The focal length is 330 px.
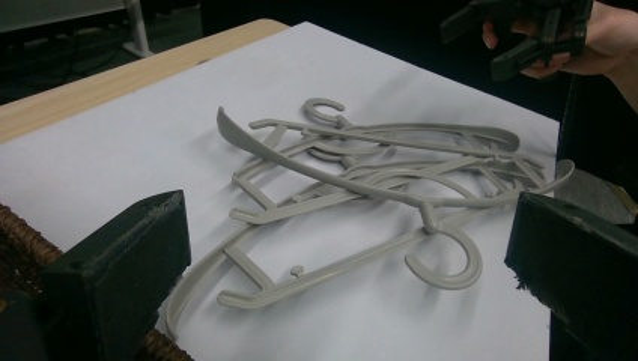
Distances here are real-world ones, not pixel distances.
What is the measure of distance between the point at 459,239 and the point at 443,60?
0.577m

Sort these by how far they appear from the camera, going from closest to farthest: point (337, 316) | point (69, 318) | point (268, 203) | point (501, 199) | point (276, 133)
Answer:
point (69, 318) → point (337, 316) → point (268, 203) → point (501, 199) → point (276, 133)

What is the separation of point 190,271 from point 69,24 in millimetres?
2292

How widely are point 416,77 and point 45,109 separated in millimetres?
537

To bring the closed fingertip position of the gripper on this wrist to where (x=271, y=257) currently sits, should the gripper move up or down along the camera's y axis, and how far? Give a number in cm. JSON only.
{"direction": "down", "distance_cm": 5.8}

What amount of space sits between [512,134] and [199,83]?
0.438 m

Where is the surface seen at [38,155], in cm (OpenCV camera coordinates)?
(-27.2, -2.4, 31.4)

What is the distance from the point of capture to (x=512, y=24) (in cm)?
34.6

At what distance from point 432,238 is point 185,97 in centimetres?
34.3

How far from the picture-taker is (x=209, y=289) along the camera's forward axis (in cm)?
24.8

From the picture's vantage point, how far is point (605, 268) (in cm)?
6.3

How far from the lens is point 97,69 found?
1662mm

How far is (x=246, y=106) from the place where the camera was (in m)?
0.428

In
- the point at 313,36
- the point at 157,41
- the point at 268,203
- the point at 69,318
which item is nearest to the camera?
the point at 69,318

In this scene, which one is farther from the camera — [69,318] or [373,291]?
[373,291]

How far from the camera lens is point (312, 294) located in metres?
0.258

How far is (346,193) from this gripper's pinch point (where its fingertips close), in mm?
202

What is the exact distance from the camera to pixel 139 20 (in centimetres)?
167.6

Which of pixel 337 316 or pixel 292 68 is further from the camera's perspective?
pixel 292 68

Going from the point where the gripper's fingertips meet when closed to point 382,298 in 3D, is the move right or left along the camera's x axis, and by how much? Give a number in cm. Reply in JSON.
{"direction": "right", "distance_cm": 4.2}

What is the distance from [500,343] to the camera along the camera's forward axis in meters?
0.254

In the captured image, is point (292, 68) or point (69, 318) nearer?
point (69, 318)

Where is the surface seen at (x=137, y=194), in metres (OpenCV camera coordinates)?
(-0.167, 0.013, 0.300)

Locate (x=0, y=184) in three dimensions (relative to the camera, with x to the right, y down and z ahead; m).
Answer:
(-0.279, 0.003, 0.285)

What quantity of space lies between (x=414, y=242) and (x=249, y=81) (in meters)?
0.326

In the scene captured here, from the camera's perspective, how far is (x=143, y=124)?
0.370m

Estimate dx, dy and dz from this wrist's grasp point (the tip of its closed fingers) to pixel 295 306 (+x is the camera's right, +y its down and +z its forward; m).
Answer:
(-0.028, 0.089, 0.136)
